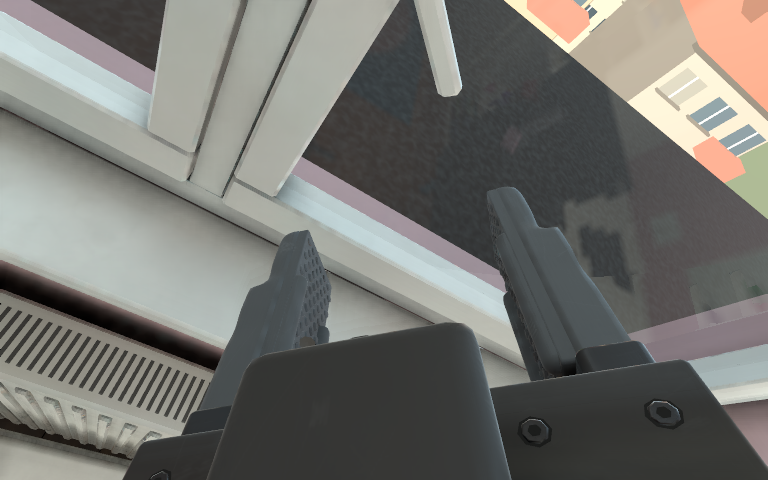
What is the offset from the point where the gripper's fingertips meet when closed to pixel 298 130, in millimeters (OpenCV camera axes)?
(-85, -101, 236)

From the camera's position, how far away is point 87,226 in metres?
0.46

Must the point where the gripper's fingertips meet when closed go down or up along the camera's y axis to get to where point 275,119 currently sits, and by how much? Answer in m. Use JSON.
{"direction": "up", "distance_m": 0.109}

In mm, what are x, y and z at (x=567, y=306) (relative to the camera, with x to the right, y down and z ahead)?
(40, 14, 94)

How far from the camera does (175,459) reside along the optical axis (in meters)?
0.07

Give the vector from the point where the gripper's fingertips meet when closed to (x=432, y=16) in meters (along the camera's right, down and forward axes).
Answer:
(0.021, -0.131, 0.094)

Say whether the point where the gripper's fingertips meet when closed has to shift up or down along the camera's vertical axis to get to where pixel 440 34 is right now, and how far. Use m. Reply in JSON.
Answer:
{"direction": "up", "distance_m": 0.124}

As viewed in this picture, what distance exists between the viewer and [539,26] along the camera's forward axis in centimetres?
1641.5

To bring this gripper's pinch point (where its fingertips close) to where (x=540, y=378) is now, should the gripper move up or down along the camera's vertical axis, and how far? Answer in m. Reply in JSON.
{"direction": "down", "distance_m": 0.033}

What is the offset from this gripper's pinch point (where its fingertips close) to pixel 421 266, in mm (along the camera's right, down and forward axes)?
(41, 33, 396)

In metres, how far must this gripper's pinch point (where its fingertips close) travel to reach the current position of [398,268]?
0.38

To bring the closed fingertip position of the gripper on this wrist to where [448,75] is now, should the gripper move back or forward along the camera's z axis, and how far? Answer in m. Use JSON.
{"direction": "forward", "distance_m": 0.121}

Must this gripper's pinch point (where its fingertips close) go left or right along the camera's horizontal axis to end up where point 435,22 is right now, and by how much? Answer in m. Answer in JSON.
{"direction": "right", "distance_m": 0.023}

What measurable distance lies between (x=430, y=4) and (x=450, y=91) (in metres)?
0.06

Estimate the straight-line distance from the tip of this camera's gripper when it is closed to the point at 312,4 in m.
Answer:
0.23

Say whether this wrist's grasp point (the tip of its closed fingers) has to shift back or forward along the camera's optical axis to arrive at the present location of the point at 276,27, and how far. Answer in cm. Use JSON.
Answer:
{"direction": "forward", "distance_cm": 17.2}

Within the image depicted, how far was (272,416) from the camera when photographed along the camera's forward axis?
0.162 ft

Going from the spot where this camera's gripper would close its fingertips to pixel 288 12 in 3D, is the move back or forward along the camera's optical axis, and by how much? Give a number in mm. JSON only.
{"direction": "forward", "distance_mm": 161}

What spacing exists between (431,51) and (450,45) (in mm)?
12
